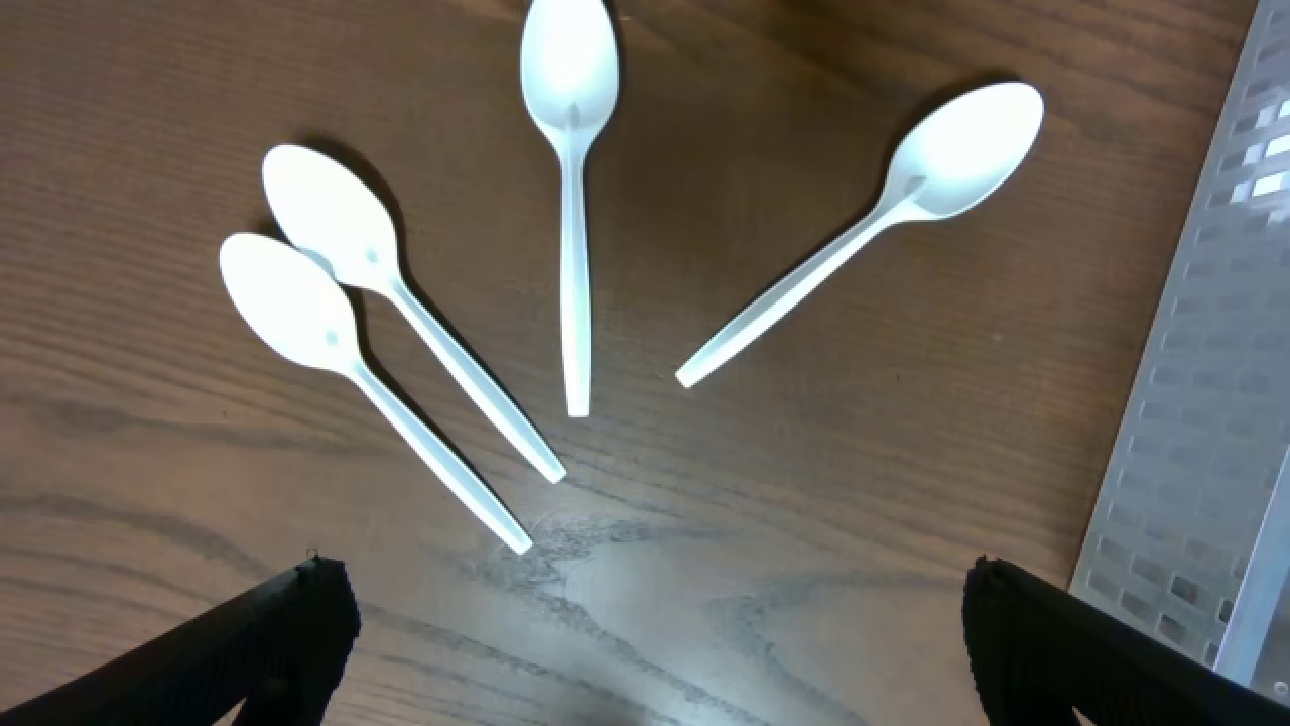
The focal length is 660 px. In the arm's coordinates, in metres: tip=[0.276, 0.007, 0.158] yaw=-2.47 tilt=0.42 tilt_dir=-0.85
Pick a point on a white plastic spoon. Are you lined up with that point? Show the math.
White plastic spoon: pixel (567, 49)
Where the gripper would land: (658, 433)
Error right in the picture ≈ -0.036 m
Error up in the picture ≈ 0.147 m
Picture right, in the arm's axes = (cos(yaw), sin(yaw)) = (cos(-2.47), sin(-2.47)) = (-0.783, -0.622)
Picture up, in the arm's axes = (-sin(yaw), cos(yaw)) = (0.622, -0.783)
Move = error right × picture right + error up × picture up = -0.036 × (-0.783, -0.622) + 0.147 × (0.622, -0.783) = (0.120, -0.093) m
Goal = tip + move = (0.276, 0.007) + (0.120, -0.093) = (0.396, -0.086) m
Distance to move = √(0.120² + (-0.093)²) = 0.152 m
Lined up (within 0.02 m)? 0.152 ≥ 0.02, so no
